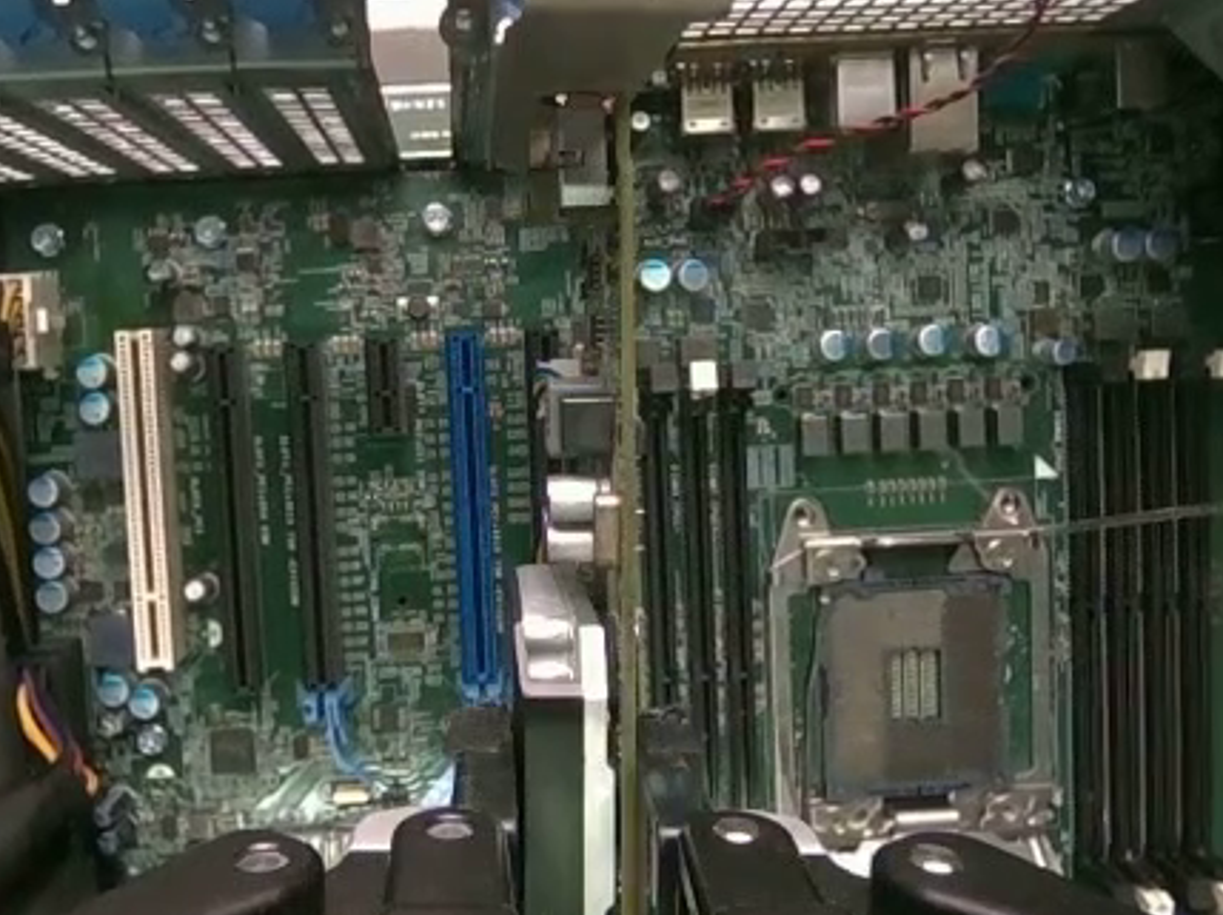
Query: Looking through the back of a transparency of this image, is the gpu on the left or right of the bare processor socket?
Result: right
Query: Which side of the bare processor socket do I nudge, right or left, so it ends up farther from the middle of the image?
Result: left
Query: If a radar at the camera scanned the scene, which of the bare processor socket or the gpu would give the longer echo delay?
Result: the bare processor socket
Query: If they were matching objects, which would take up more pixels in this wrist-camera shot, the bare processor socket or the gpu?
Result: the gpu
